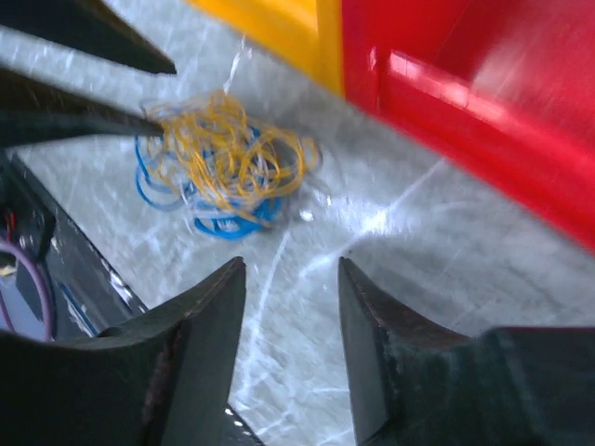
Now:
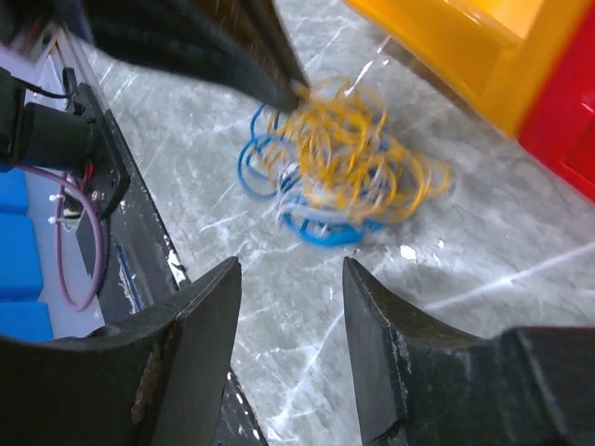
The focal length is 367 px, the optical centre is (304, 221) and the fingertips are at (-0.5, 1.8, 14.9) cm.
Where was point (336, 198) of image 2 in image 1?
[232, 193]
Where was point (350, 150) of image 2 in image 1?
[226, 150]
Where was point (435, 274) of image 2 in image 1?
[330, 227]
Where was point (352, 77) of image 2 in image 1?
[226, 74]
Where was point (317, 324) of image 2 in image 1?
[252, 299]
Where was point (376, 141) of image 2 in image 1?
[248, 133]
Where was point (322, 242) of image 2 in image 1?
[235, 233]
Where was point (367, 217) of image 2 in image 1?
[264, 199]
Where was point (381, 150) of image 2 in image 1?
[256, 138]
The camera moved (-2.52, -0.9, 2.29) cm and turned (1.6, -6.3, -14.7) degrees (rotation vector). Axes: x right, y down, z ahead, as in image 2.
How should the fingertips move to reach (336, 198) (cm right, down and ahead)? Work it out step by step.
Same point in image 1: (232, 193)
Lens distortion: small
Without the rotation = (232, 193) rotated by (-1.6, 6.3, 14.7) degrees = (281, 192)
Parallax in x = 281 - 336 = -55 px
Pixels from centre = 281 - 304 = -23 px
Depth = (focal length * move right - pixels from centre * move ahead) / parallax = (367 * (-2.52) - (-23) * 2.29) / (-55) = (-924.84 - (-52.67)) / (-55) = -872.17 / (-55) = 15.9 cm
Right of the camera = (x - centre x) * depth / focal length = (336 - 304) * 15.9 / 367 = 1.4 cm
Down from the camera = (y - centre y) * depth / focal length = (198 - 221) * 15.9 / 367 = -1.0 cm
From the fingertips = (right, down, depth) - fingertips = (1.4, -1.0, 15.9) - (-0.5, 1.8, 14.9) = (1.9, -2.8, 1.0) cm
Would the fingertips close on that exact spot? no
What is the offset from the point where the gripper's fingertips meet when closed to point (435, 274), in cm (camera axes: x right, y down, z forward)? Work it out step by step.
Same point in image 1: (330, 227)
Lens distortion: small
Without the rotation = (330, 227) rotated by (-1.6, 6.3, 14.7) degrees = (367, 249)
Parallax in x = 367 - 435 = -68 px
Pixels from centre = 367 - 304 = 63 px
Depth = (focal length * move right - pixels from centre * move ahead) / parallax = (367 * (-2.52) - 63 * 2.29) / (-68) = (-924.84 - 144.27) / (-68) = -1069.11 / (-68) = 15.7 cm
Right of the camera = (x - centre x) * depth / focal length = (435 - 304) * 15.7 / 367 = 5.6 cm
Down from the camera = (y - centre y) * depth / focal length = (274 - 221) * 15.7 / 367 = 2.3 cm
From the fingertips = (right, down, depth) - fingertips = (5.6, 2.3, 15.7) - (-0.5, 1.8, 14.9) = (6.1, 0.5, 0.8) cm
Would the fingertips close on that exact spot? no
